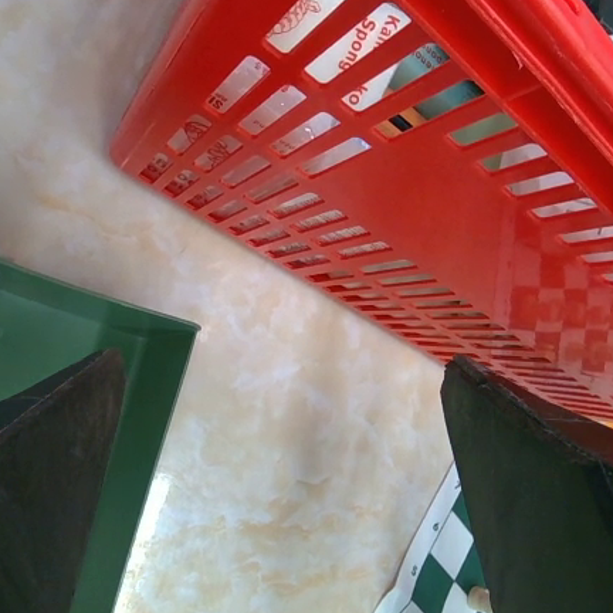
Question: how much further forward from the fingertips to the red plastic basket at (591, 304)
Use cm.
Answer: 7.2 cm

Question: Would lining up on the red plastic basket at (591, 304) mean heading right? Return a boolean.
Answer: True

